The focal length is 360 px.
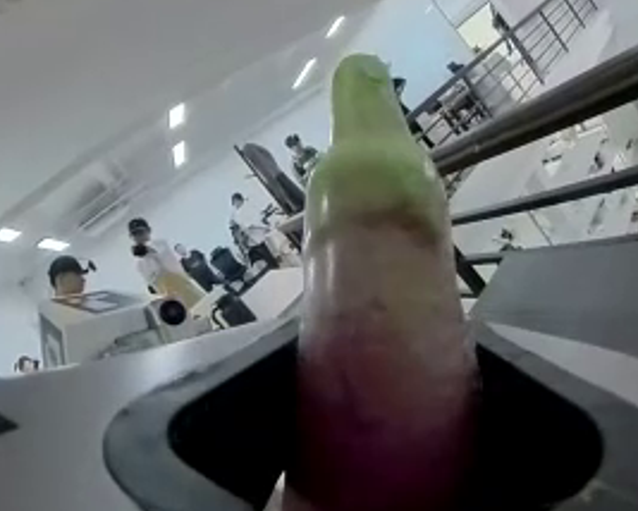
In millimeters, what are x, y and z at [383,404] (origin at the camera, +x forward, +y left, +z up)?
(83, -14, -34)

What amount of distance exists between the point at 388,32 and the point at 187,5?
3.617 meters

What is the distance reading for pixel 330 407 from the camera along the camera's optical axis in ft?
0.289

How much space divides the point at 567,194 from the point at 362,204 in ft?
2.657

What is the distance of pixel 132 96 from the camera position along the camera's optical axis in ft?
6.997

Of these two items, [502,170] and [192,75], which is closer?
[192,75]

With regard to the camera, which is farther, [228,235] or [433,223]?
[228,235]

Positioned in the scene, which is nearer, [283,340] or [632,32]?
[283,340]

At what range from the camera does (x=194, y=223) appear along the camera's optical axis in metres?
6.344

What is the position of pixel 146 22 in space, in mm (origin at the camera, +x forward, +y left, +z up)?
(2136, 1304, 1543)

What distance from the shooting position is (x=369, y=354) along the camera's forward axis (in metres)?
0.083

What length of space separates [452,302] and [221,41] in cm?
288.6

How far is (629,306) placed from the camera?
421 mm

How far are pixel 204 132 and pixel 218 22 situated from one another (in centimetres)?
340.6

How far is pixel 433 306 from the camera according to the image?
0.082 m

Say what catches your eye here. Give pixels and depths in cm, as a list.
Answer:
- eggplant (381, 435): 8.3 cm

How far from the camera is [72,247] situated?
577.1 cm

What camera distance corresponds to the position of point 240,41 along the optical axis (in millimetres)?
2435
